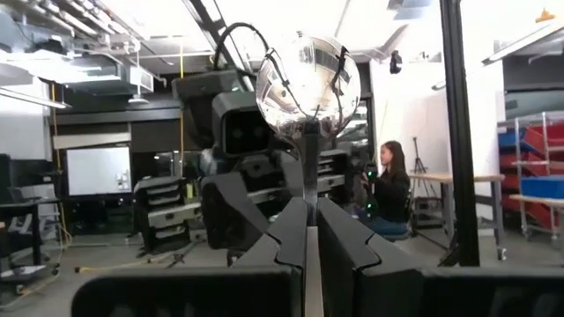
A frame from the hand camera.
Relative to the camera, the point at (146, 169) sits at a depth of 4.78 m.
Weighing the point at (381, 72) against the point at (528, 185) for camera distance, the nearer is the point at (528, 185).
Along the camera's viewing axis, the point at (122, 52) is 3.52 m out.
Depth comparison of the point at (497, 182) and the point at (97, 205): the farther is the point at (97, 205).
The depth at the point at (107, 134) is 4.72 m.
From the point at (122, 52) to the point at (497, 182) it is 4.79 m.
